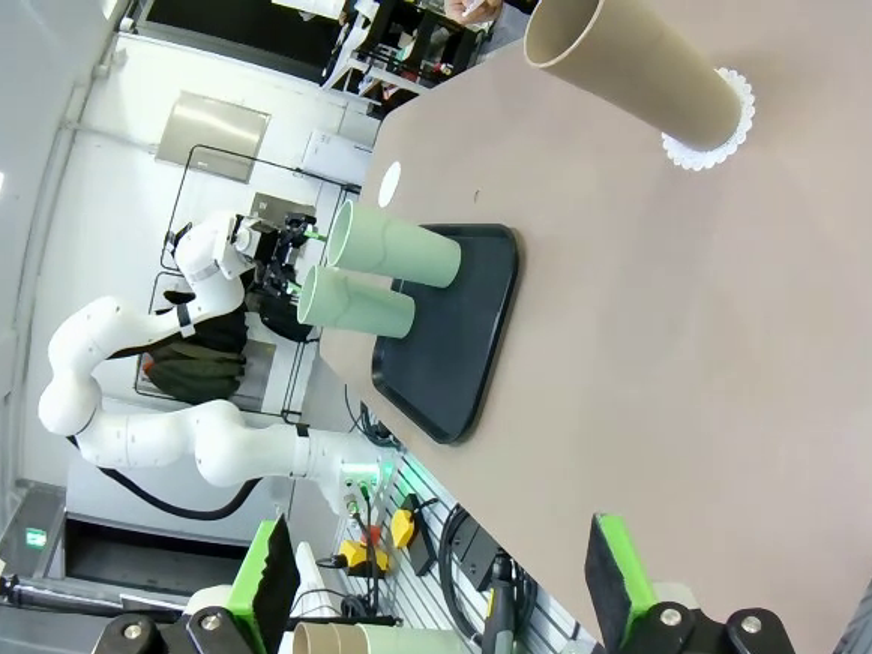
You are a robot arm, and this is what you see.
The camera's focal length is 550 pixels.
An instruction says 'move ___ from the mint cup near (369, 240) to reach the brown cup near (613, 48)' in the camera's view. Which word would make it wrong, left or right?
Left.

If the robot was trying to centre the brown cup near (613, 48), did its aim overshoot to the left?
Yes.

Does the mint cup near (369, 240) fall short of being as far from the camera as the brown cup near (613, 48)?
No.

